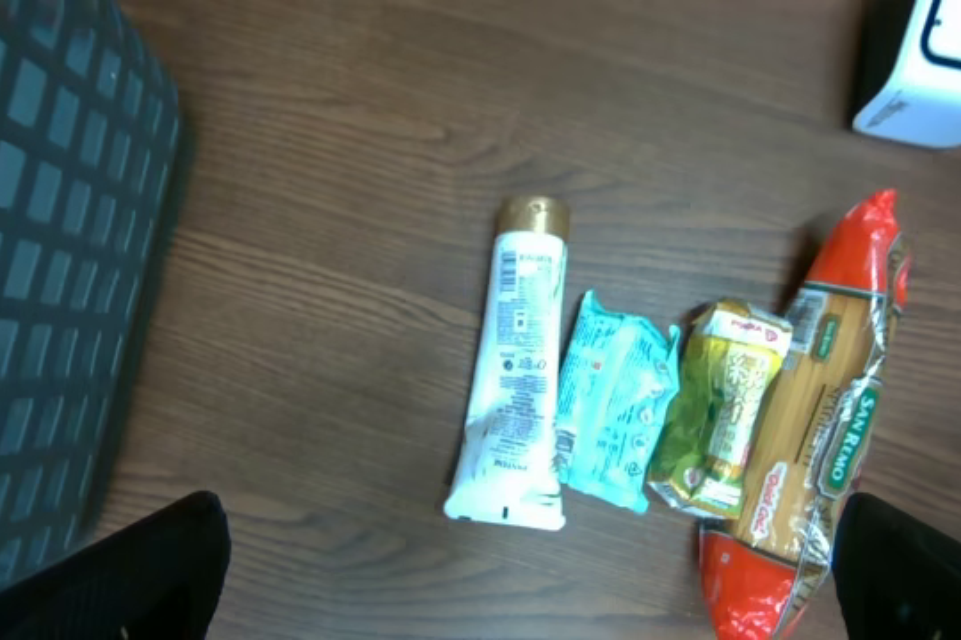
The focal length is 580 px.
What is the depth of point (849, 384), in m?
0.366
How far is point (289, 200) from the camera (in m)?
0.411
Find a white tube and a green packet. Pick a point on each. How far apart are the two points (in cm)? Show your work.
White tube: at (506, 482), depth ≈ 36.2 cm
Green packet: at (620, 363), depth ≈ 38.4 cm
Offset in the image plane ≈ 10.5 cm
Depth offset = 38.4 − 36.2 = 2.2 cm
Distance = √(offset in the image plane² + depth offset²) = √(10.5² + 2.2²) = 10.7 cm
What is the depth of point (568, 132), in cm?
42.7
